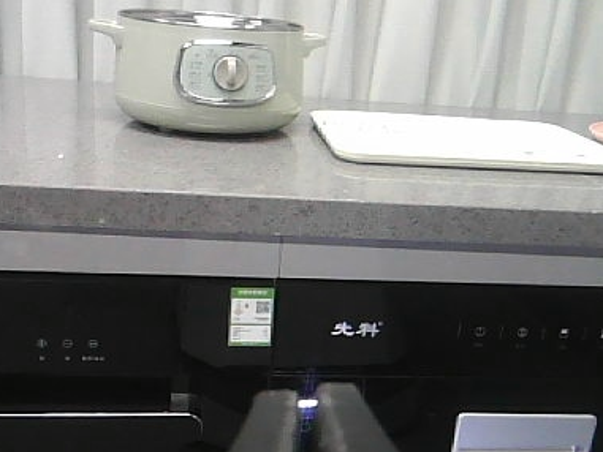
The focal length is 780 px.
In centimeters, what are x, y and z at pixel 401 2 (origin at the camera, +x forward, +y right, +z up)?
(133.1, 16.8, 37.8)

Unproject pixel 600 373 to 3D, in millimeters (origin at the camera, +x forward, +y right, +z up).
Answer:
(877, 334, -166)

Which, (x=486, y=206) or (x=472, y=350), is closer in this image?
(x=486, y=206)

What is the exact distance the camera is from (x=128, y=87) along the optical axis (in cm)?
96.3

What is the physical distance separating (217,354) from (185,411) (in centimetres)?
6.6

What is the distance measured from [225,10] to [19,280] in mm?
713

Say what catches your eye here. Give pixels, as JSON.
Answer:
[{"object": "tray", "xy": [469, 138]}]

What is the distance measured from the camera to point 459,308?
82.9cm

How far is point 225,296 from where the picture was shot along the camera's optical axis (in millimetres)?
792

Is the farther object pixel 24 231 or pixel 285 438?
pixel 24 231

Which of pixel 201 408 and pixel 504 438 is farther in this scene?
pixel 504 438

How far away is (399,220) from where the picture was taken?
0.774 metres

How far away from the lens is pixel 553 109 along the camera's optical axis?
1.431 metres

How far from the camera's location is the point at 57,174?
765 mm

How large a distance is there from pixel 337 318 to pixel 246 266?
0.114 metres

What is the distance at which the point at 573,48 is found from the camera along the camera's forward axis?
1410 millimetres

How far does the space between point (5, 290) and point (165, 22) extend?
0.360 metres

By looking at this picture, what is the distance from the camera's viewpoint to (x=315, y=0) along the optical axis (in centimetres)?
133.5
